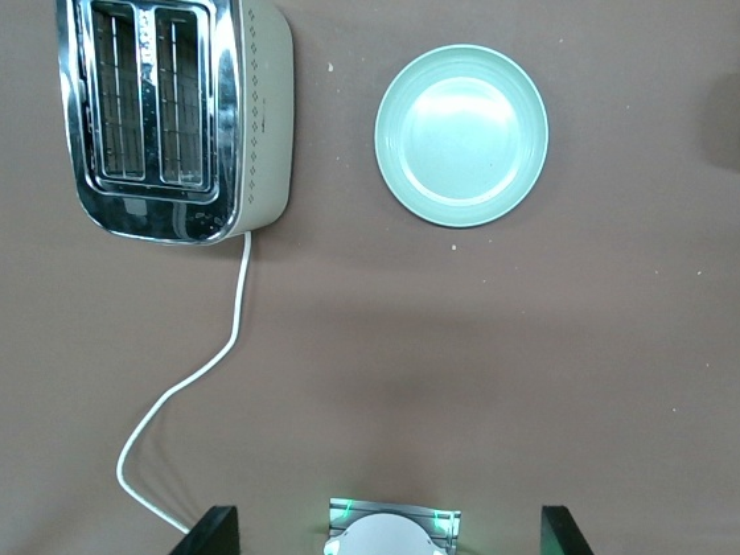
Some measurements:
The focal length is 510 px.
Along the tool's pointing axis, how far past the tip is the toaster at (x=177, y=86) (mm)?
That'd be 310 millimetres.
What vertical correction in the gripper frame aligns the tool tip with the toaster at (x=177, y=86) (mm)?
Shift 246 millimetres up.
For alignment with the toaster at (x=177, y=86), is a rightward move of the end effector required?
no
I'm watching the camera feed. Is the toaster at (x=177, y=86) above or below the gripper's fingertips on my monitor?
The toaster at (x=177, y=86) appears above the gripper's fingertips in the frame.
